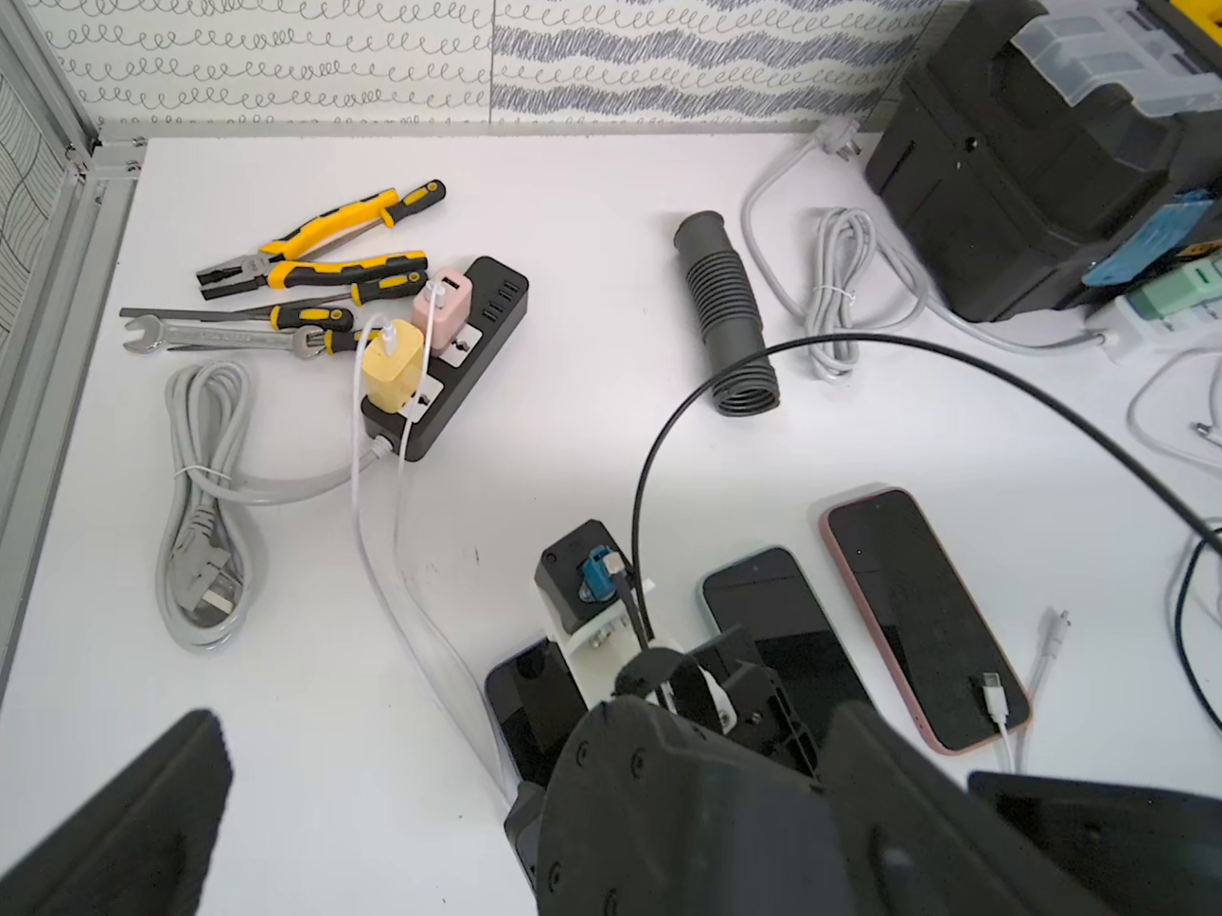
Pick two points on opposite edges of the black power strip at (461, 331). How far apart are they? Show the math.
Actual span ≈ 15.9 cm
Endpoints: (386, 437), (508, 267)
Span in pixels = sqrt((508 - 386)^2 + (437 - 267)^2) = 209 px
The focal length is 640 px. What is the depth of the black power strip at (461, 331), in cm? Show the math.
Distance = focal length * actual span / span in pixels = 640 * 15.9 / 209 = 48.7 cm
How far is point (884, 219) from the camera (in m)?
0.61
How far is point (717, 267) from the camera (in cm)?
50.3
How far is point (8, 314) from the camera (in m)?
0.53
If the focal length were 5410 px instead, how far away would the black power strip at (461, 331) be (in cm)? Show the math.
Distance = focal length * actual span / span in pixels = 5410 * 15.9 / 209 = 411.6 cm
